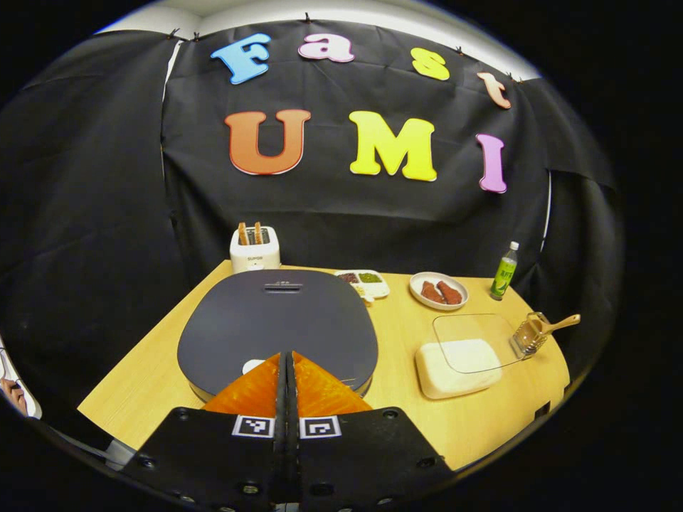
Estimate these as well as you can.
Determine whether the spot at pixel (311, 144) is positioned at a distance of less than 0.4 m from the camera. No.
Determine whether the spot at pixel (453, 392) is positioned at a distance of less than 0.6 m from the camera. Yes.
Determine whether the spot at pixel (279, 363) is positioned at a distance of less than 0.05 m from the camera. No.
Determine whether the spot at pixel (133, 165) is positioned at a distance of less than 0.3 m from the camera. No.
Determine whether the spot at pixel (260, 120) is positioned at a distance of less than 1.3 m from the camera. Yes.
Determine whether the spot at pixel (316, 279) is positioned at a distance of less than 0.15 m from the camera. No.
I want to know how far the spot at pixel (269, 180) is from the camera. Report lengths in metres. 0.748
